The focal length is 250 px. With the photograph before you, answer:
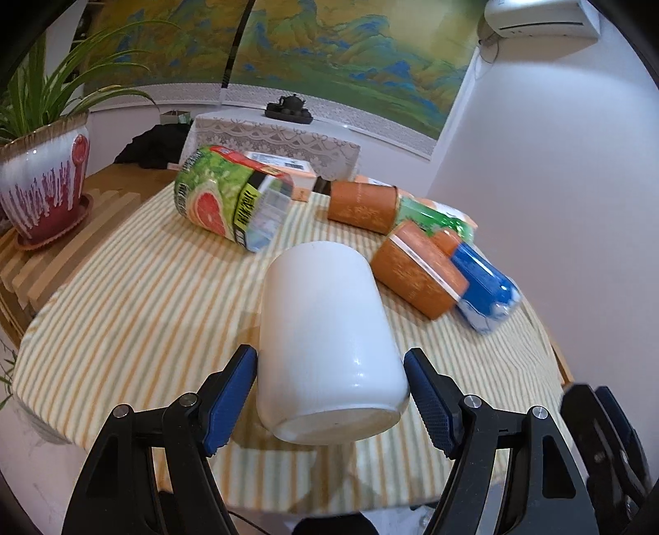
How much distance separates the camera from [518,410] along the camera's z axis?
177 mm

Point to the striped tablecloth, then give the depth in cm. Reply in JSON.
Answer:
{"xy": [136, 329], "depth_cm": 13.7}

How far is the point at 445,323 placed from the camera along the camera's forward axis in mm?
247

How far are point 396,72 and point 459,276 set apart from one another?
1.662 metres

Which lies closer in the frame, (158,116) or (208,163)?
(208,163)

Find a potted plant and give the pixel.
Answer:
(45, 194)

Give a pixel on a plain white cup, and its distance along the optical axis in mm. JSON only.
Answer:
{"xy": [325, 338], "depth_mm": 97}

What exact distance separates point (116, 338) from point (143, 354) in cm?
2.7

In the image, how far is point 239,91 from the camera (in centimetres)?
123.1

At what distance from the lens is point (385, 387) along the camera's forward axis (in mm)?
88

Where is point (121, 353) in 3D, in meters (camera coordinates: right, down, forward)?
(-0.139, 0.049, 0.120)

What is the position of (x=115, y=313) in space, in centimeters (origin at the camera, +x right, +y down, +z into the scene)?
(-16.1, 2.5, 13.8)

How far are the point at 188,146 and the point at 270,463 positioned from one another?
1134mm

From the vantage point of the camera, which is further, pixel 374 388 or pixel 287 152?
pixel 287 152

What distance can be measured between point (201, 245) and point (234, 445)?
7.24 inches

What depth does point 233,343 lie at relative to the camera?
161 mm

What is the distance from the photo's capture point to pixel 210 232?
24.4 centimetres

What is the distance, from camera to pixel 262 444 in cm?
11.6

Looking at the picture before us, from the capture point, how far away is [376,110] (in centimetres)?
136.6

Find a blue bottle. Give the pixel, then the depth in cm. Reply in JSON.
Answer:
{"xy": [486, 288], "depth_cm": 22.5}

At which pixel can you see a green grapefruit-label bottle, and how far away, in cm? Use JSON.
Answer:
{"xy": [231, 198], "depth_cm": 19.0}

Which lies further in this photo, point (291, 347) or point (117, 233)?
point (117, 233)
